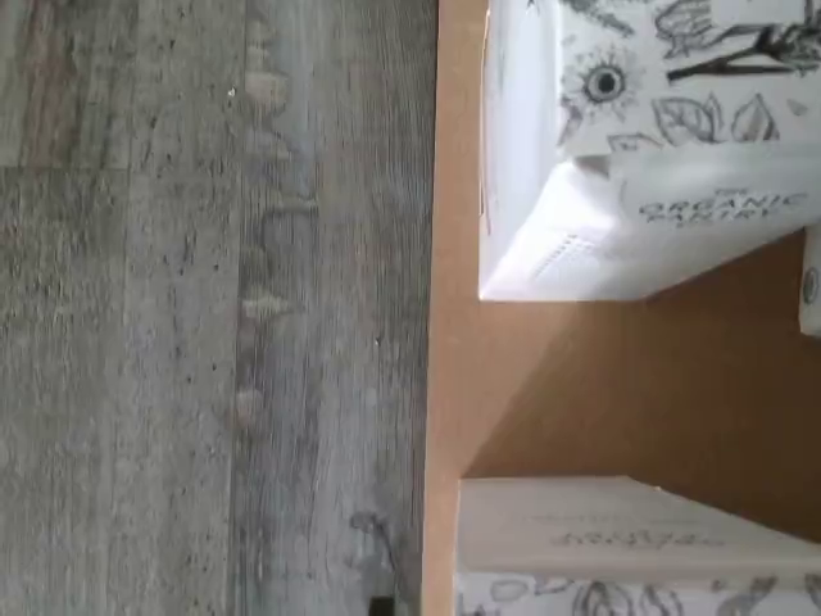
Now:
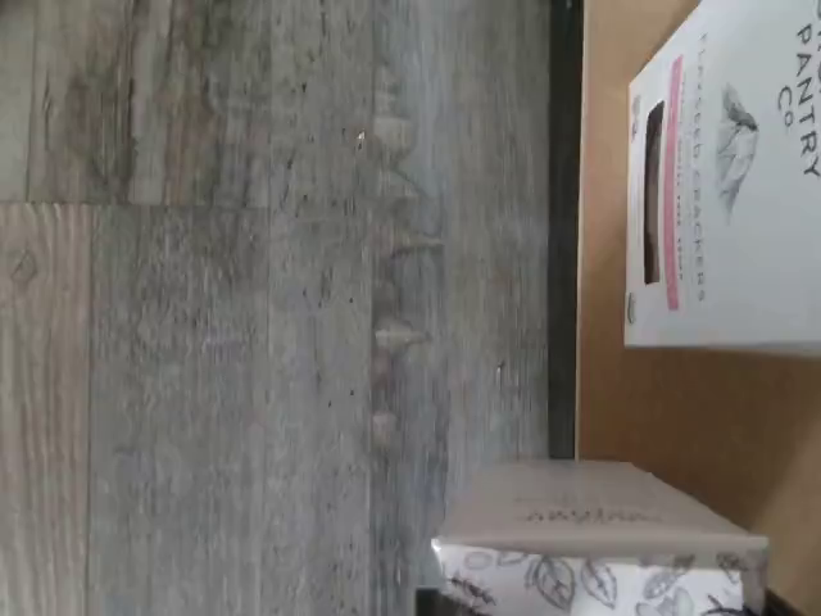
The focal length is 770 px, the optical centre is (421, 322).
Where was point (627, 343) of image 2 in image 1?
[482, 296]
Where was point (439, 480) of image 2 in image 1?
[308, 464]
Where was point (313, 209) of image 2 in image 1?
[177, 170]
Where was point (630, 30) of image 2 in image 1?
out of view
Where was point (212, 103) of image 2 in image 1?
[75, 61]
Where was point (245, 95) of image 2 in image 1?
[110, 53]
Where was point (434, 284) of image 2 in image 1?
[307, 250]
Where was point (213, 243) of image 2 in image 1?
[69, 206]
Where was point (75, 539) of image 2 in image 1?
out of view
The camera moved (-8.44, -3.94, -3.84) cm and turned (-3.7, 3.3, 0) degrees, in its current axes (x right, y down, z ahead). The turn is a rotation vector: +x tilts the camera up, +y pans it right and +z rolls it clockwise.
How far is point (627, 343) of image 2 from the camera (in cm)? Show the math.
Match in image 1: (482, 296)
Lens distortion: small
With the camera's turn undone = (482, 296) rotated by (3.7, -3.3, 0) degrees = (438, 246)
Shift in x = 438 - 627 = -189 px
Pixels from centre = 438 - 421 = 17 px
Depth = (focal length * move right - pixels from centre * move ahead) / shift = (770 * (-8.44) - 17 * (-3.84)) / (-189) = (-6498.8 - (-65.28)) / (-189) = -6433.52 / (-189) = 34.0 cm
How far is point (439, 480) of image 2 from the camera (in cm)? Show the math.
Match in image 1: (308, 464)
Lens distortion: small
With the camera's turn undone = (308, 464) rotated by (3.7, -3.3, 0) degrees = (264, 414)
Shift in x = 264 - 439 = -175 px
Pixels from centre = 264 - 421 = -157 px
Depth = (focal length * move right - pixels from centre * move ahead) / shift = (770 * (-8.44) - (-157) * (-3.84)) / (-175) = (-6498.8 - 602.88) / (-175) = -7101.68 / (-175) = 40.6 cm
